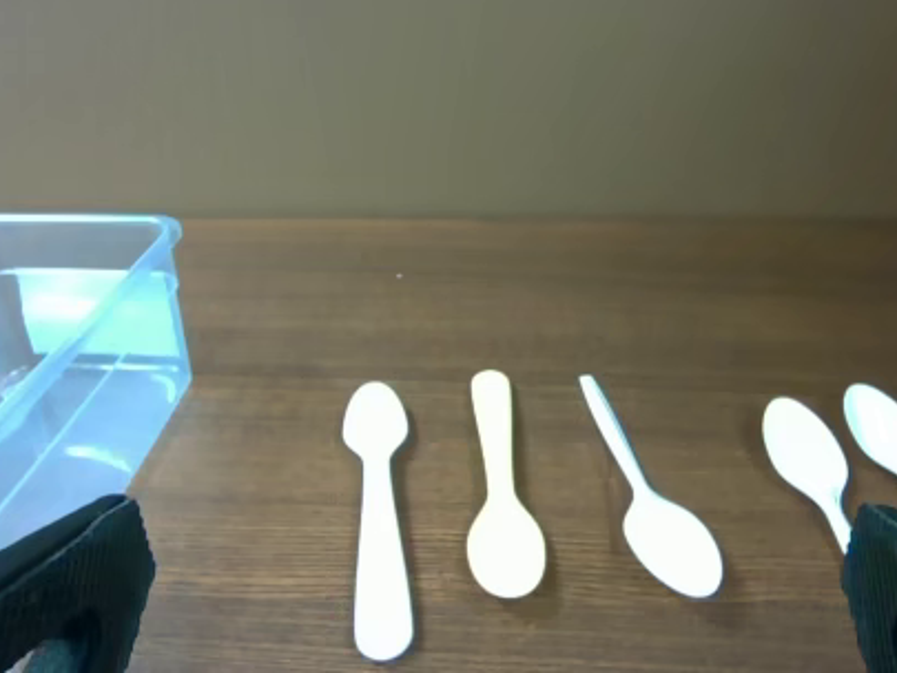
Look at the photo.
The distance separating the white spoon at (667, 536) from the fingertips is 25.3 cm.
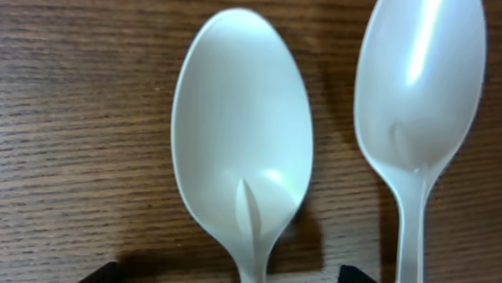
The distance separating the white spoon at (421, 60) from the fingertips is 8.4 cm.
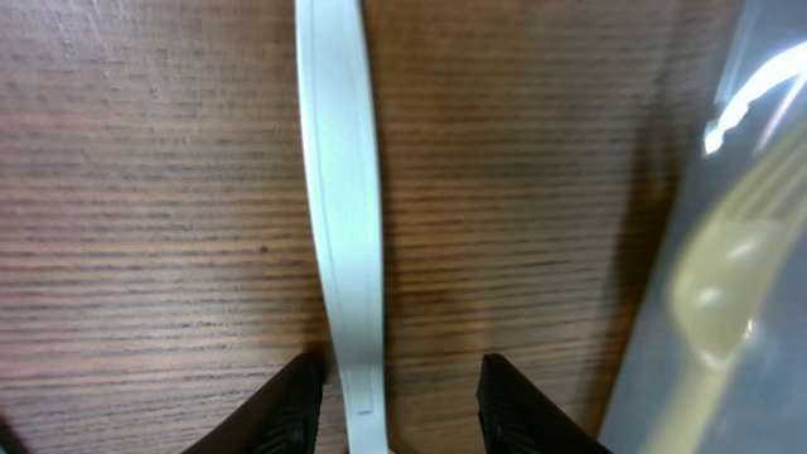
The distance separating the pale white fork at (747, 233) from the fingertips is 9.0 cm.
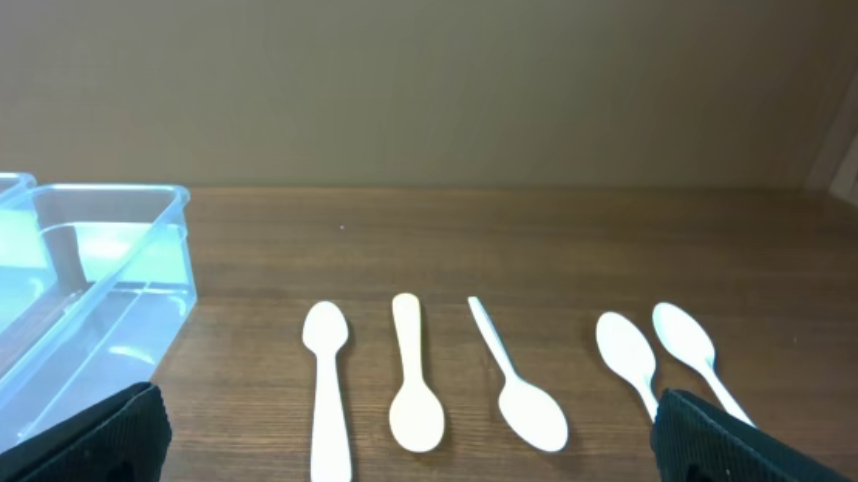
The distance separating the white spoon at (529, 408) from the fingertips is 25.3 cm.
